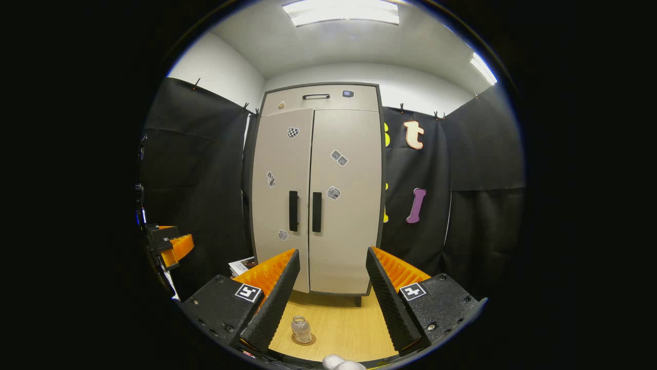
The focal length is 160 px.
Of the two, the point at (204, 208) and the point at (438, 155), which one is farther back?
Answer:
The point at (438, 155).
What's the range from the camera to the point at (355, 173)?
Answer:
48.3 cm.
Report the depth value at the point at (423, 149).
Answer:
95.1 cm.
Does the point at (374, 132) appear deeper in the image than the point at (215, 142)? (Y/N)
Answer:
N.
